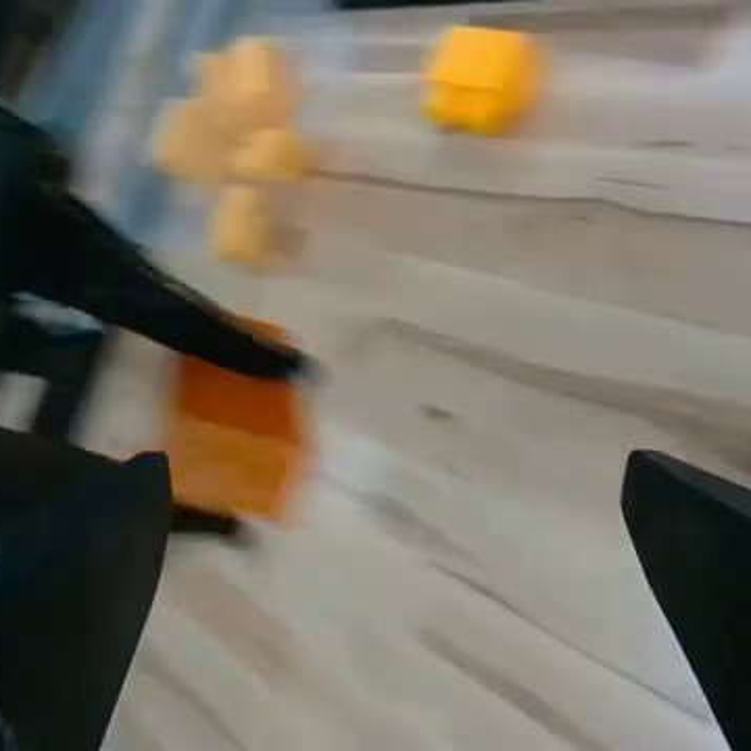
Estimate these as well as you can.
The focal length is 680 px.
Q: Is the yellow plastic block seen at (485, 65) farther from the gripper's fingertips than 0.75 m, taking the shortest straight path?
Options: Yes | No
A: No
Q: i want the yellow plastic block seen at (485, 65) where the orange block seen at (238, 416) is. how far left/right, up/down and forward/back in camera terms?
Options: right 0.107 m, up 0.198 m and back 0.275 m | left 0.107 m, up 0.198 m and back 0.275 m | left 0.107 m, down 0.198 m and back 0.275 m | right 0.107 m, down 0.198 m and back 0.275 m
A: left 0.107 m, down 0.198 m and back 0.275 m
